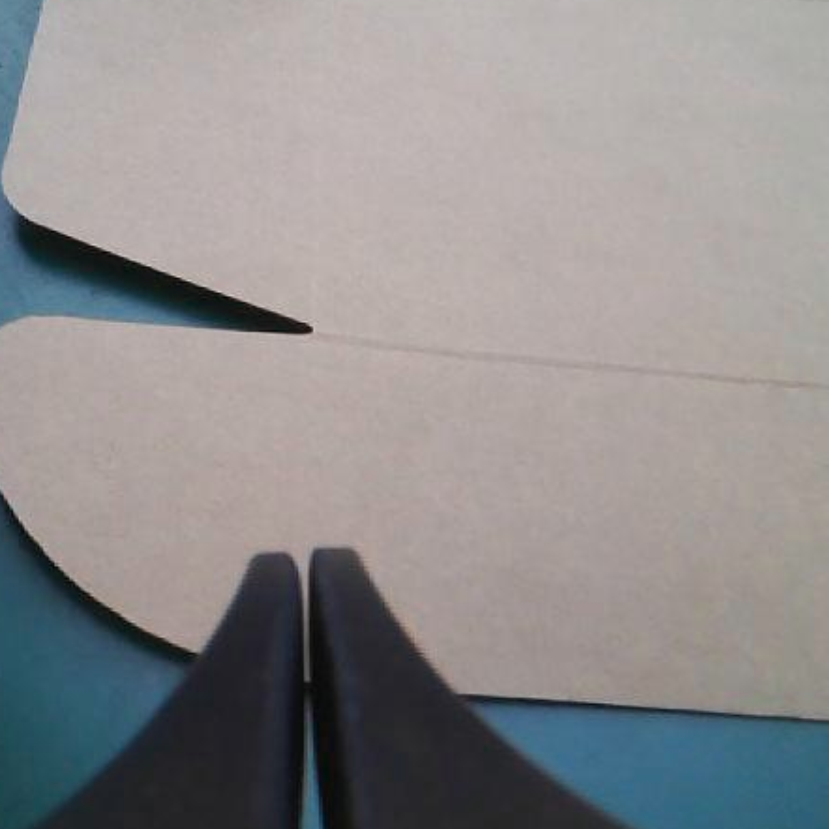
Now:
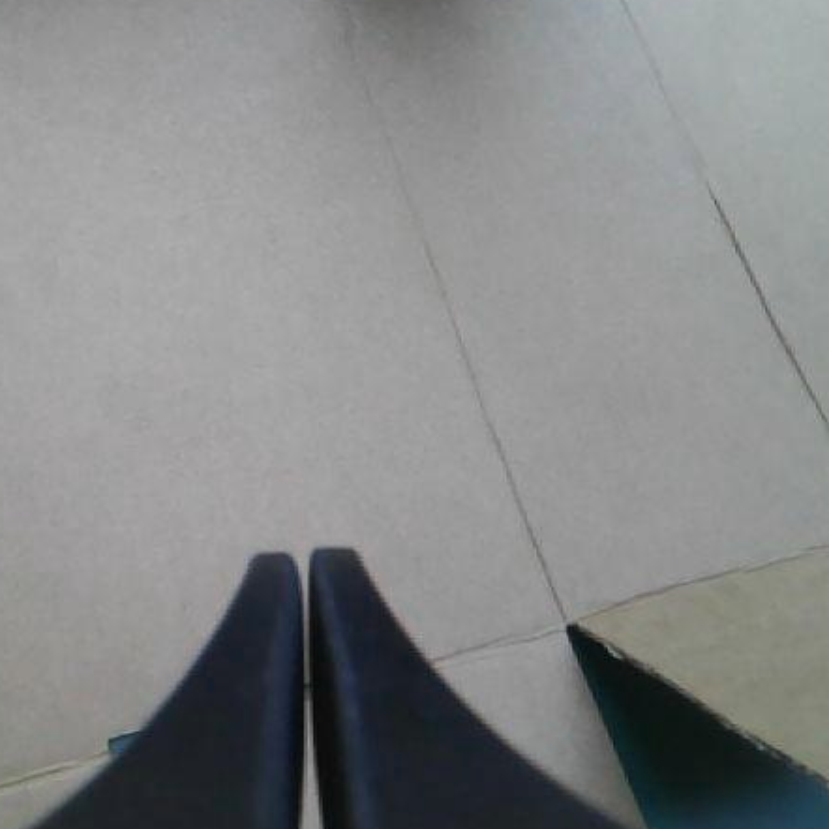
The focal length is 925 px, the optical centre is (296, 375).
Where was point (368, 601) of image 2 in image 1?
on the gripper
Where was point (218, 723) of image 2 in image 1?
on the gripper
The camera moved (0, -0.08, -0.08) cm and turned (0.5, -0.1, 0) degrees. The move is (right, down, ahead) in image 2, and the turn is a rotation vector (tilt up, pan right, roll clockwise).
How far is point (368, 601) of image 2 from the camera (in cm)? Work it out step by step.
Match in image 1: it moves with the camera, so can't triangulate
Depth by eye ~ 10.0 cm
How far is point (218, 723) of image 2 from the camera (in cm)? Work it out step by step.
Match in image 1: it moves with the camera, so can't triangulate
Depth by eye ~ 7.8 cm
